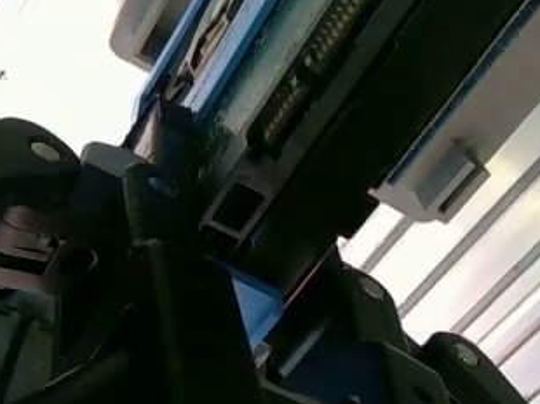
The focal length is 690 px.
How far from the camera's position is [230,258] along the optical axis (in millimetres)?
122

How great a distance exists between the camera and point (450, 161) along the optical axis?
0.382 meters

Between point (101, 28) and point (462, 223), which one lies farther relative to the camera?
point (462, 223)

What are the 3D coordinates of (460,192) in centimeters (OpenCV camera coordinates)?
(9.8, -0.5, 37.5)

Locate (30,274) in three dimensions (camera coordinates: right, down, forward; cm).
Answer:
(-3.9, 1.2, 11.0)

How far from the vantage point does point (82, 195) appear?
115 millimetres

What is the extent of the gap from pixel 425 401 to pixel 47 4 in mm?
299

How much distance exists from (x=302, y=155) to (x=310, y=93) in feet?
0.034

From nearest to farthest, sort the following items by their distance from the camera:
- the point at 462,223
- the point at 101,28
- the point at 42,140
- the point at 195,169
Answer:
1. the point at 42,140
2. the point at 195,169
3. the point at 101,28
4. the point at 462,223

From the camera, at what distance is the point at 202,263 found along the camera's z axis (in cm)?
10.2

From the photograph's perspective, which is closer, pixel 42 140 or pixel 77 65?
pixel 42 140

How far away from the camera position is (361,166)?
0.382 ft

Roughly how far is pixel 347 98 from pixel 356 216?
0.021 m

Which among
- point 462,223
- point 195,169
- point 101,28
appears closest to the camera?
point 195,169

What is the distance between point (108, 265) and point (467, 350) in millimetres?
68

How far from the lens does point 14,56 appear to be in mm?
349

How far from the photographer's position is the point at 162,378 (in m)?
0.079

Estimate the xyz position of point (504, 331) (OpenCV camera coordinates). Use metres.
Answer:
(0.148, 0.083, 0.460)

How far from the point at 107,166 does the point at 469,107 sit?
0.287 m

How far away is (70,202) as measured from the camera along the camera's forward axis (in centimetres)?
11.2

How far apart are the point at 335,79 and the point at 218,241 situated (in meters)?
0.034

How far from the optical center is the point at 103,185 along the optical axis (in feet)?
0.390
